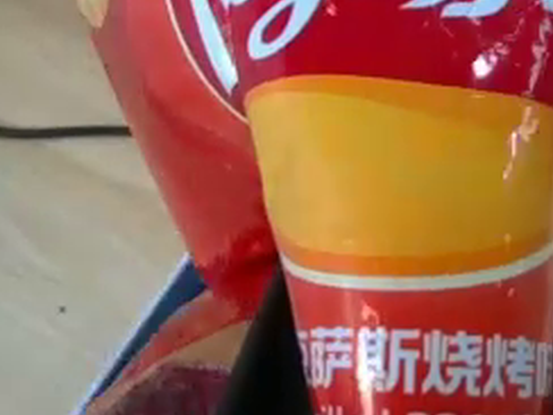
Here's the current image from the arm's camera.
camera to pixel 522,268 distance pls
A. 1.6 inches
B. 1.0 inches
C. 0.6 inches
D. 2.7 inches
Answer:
D
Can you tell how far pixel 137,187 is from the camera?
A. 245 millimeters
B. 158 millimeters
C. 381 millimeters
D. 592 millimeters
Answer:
C
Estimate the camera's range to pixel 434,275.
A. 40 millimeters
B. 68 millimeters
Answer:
B
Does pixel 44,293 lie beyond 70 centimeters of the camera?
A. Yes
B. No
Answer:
B
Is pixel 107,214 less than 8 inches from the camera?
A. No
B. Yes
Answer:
A
